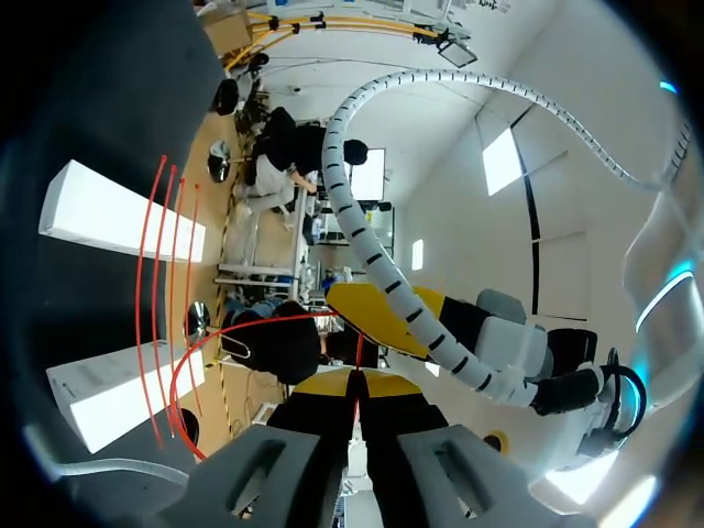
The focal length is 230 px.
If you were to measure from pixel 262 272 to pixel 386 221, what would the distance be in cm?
449.7

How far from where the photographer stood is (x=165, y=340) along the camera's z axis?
31.5 cm

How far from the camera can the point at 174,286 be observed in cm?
115.3

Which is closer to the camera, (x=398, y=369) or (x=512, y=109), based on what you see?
(x=512, y=109)

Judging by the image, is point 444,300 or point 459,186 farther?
point 459,186

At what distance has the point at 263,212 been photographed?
288.1cm

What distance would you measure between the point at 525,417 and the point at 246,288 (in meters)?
2.975

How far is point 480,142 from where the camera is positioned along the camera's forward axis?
227.7cm

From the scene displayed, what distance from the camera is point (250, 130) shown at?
193.4 cm

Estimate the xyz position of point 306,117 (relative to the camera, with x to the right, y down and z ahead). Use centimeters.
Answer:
(-68.9, -203.1, 257.0)

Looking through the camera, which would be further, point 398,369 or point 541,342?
point 398,369

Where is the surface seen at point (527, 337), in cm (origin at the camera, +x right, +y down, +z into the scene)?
(6.5, 2.6, 6.9)

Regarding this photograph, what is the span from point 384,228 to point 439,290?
274.2 cm

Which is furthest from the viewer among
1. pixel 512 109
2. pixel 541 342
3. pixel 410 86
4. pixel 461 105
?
pixel 461 105

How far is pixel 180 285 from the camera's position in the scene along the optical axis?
4.035ft

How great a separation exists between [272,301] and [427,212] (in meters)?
3.593

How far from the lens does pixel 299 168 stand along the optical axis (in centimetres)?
153.6

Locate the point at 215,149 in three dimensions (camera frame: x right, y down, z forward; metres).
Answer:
(-1.132, -0.951, 1.402)

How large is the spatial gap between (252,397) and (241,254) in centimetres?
182.3

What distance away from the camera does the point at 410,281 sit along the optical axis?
5067 millimetres

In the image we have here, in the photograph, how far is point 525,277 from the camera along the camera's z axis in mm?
1636

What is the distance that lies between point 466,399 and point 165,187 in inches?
122.53

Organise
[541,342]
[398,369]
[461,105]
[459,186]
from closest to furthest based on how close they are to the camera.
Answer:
[541,342] → [461,105] → [459,186] → [398,369]
